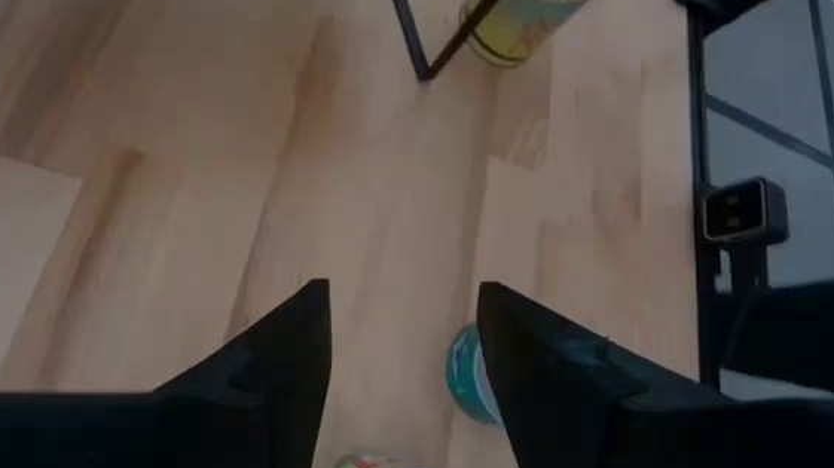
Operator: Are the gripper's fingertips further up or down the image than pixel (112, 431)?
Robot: Up.
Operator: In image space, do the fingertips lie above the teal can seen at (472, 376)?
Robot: Yes.
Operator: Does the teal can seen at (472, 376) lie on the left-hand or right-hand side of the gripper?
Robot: Right.
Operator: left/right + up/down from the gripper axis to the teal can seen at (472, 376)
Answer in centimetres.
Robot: 4.5 cm to the right, 11.4 cm down.
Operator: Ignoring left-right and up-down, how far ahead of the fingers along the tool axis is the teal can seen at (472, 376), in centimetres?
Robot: 12.4 cm.
